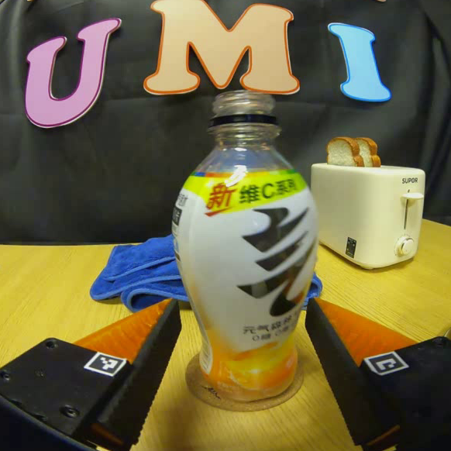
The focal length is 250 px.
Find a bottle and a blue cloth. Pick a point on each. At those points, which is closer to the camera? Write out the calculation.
Bottle: at (246, 211), depth ≈ 7.9 cm
Blue cloth: at (139, 276), depth ≈ 26.0 cm
Compare the depths: 7.9 < 26.0
Answer: bottle
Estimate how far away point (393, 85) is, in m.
0.580
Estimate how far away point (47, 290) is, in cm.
24.1
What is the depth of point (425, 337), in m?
0.156
